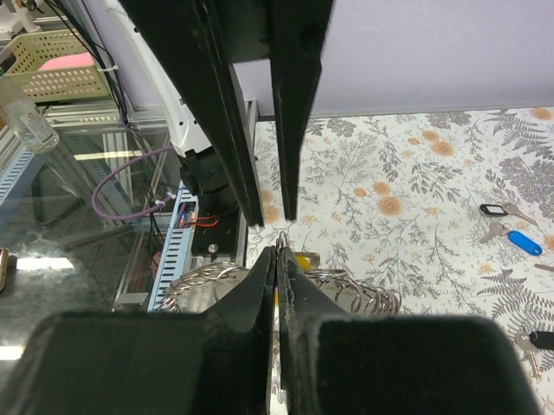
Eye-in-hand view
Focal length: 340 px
**From this vantage point, how far off is point [474, 248]? (in cm) Digits only.**
49.7

**From this vantage point, how far off is the blue key near [524, 242]? (in cm) Digits only.**
49.3

**From this vantage point, how far off is point [258, 220]? (in cm) Digits only.**
14.9

**From this vantage point, how far off is point [268, 265]? (in cm) Digits only.**
11.7

**From this vantage point, how far off is point [64, 218]? (in cm) Digits only.**
59.4

